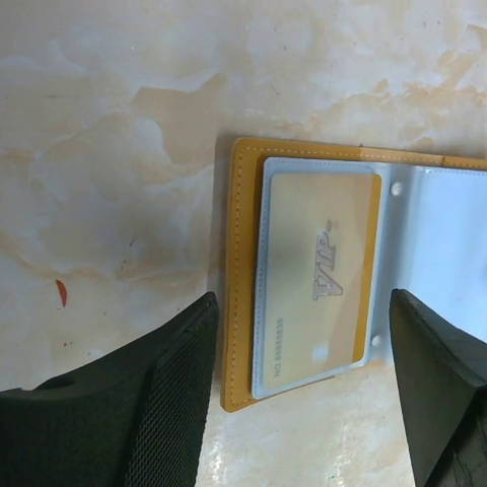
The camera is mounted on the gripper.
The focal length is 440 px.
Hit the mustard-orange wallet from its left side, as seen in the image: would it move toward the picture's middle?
no
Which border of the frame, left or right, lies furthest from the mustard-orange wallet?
left
